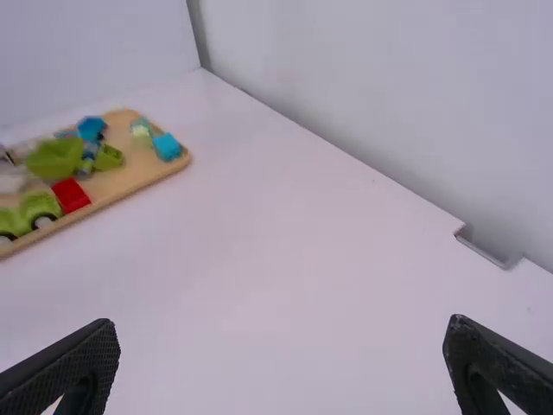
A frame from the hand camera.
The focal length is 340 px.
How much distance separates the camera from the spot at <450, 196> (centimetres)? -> around 42.7 centimetres
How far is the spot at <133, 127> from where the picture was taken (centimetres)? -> around 55.6 centimetres
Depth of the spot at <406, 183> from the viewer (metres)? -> around 0.477 metres
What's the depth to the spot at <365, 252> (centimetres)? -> around 37.5 centimetres
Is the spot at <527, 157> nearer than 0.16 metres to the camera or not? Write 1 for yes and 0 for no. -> 0
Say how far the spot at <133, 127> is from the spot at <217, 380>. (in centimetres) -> around 43.4 centimetres
